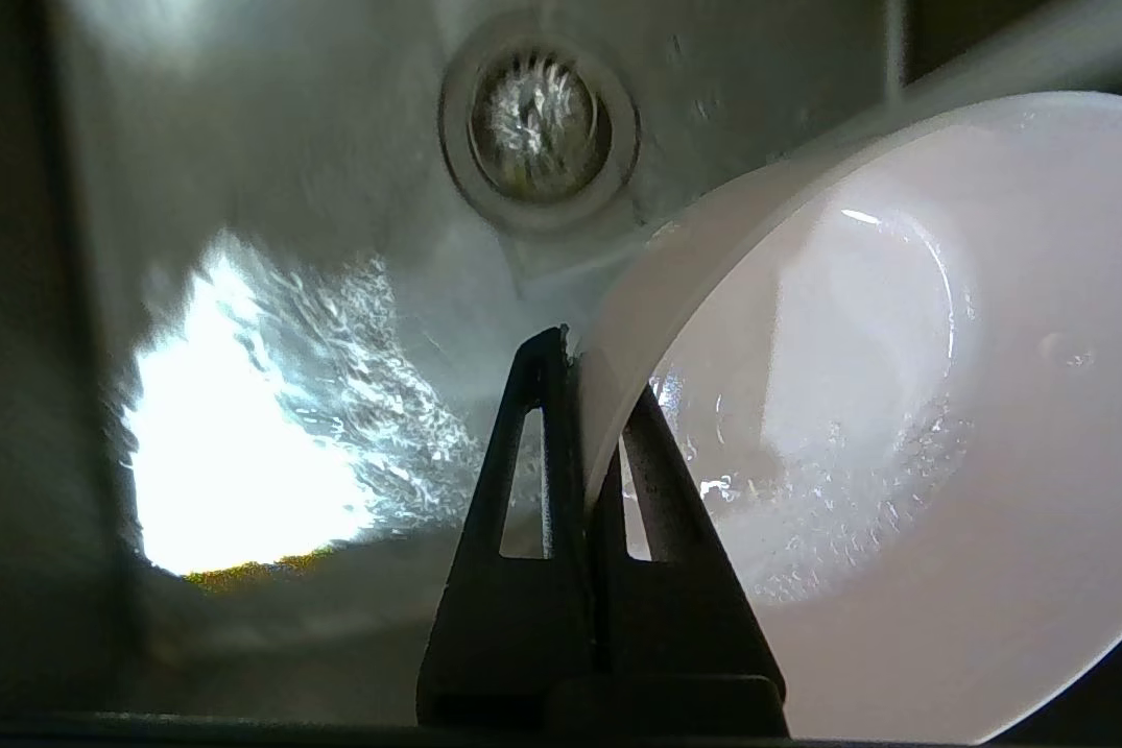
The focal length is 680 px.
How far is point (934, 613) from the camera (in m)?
0.164
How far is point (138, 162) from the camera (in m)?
0.325
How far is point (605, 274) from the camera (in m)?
0.389
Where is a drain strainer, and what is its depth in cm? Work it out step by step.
Location: (540, 126)
Edges: (459, 54), (607, 202)
Size in pixels = √((607 - 459)² + (202 - 54)²) = 209 px
Actual size ≈ 11.2 cm
Distance from the camera = focal length × actual size / size in pixels = 680 × 11.2 / 209 = 36.4 cm
